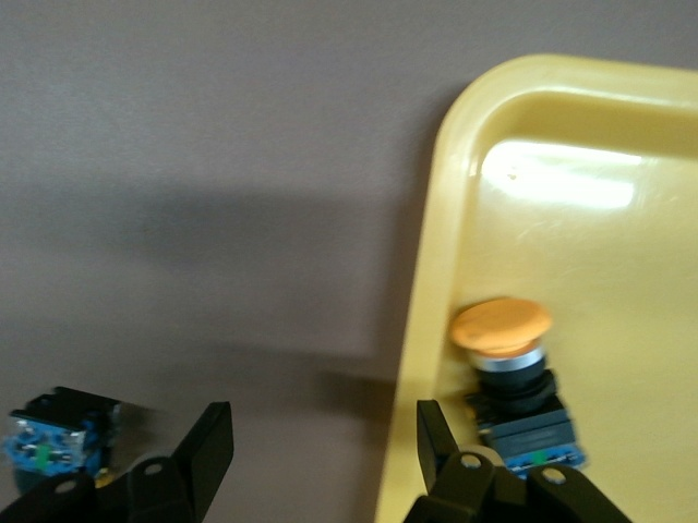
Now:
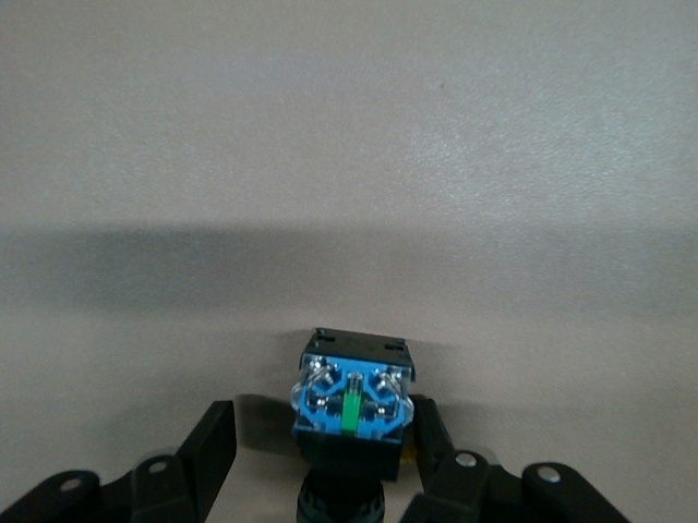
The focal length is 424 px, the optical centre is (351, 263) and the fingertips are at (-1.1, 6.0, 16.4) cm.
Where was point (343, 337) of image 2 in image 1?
[65, 399]
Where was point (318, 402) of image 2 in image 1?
[23, 447]
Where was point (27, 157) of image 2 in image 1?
out of view
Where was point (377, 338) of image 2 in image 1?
[94, 400]
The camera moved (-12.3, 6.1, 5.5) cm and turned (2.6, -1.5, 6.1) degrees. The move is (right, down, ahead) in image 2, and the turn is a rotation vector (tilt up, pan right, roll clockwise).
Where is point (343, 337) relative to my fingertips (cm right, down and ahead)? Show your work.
In image 1: (65, 399)
Lens distortion: small
With the camera's turn undone = (65, 399) rotated by (-2.6, 1.5, -6.1) degrees = (93, 447)
Parallax in x = 93 − 343 = -250 px
Pixels from centre = 93 − 351 = -258 px
Depth = (focal length × move right − pixels from centre × move ahead) / parallax = (424 × (-12.3) − (-258) × 5.5) / (-250) = (-5215.2 − (-1419)) / (-250) = -3796.2 / (-250) = 15.2 cm
Right of the camera = (x − centre x) × depth / focal length = (343 − 351) × 15.2 / 424 = -0.3 cm
Down from the camera = (y − centre y) × depth / focal length = (337 − 263) × 15.2 / 424 = 2.7 cm
From the fingertips = (right, down, depth) − fingertips = (-0.3, 2.7, 15.2) − (-1.1, 6.0, 16.4) = (0.8, -3.3, -1.2) cm
If I closed now, would that point be between the fingertips? no
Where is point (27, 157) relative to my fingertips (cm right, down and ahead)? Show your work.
In image 1: out of view, so can't triangulate
Depth by eye ≈ 15.0 cm
Right of the camera = (x − centre x) × depth / focal length = (27 − 351) × 15.0 / 424 = -11.5 cm
Down from the camera = (y − centre y) × depth / focal length = (157 − 263) × 15.0 / 424 = -3.8 cm
From the fingertips = (right, down, depth) − fingertips = (-11.5, -3.8, 15.0) − (-1.1, 6.0, 16.4) = (-10.4, -9.8, -1.4) cm
If I closed now, would that point be between the fingertips? no
